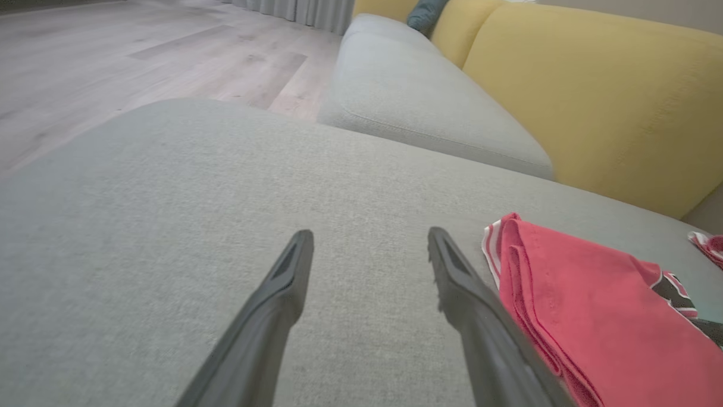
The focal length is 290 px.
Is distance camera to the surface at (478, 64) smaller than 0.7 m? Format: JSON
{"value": false}

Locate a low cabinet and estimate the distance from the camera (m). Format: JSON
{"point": null, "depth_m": null}

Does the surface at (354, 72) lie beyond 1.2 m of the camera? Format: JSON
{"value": false}

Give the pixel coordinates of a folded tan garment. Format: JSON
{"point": null}

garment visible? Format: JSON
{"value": true}

